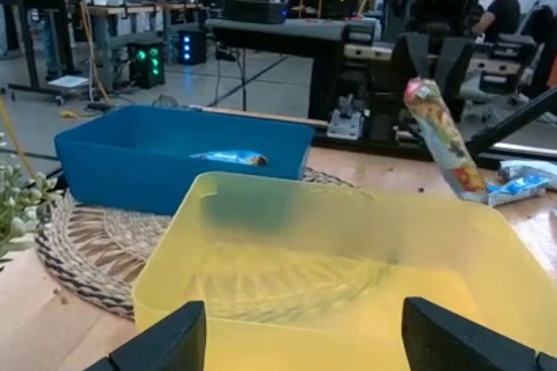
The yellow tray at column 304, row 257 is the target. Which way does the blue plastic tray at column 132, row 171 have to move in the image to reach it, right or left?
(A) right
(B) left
A
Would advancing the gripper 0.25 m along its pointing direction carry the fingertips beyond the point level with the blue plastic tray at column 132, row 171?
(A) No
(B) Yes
A
